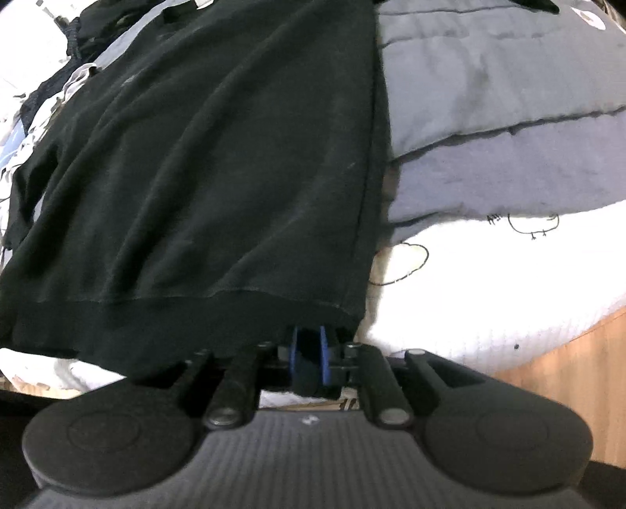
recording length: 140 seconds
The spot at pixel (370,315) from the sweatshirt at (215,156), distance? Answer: 16.5cm
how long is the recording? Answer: 140 seconds
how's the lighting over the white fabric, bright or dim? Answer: pretty bright
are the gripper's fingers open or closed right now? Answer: they look closed
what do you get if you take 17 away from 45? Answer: taking 17 away from 45 leaves 28.
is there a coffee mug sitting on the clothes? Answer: no, there isn't
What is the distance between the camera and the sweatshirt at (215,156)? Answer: 21.0cm
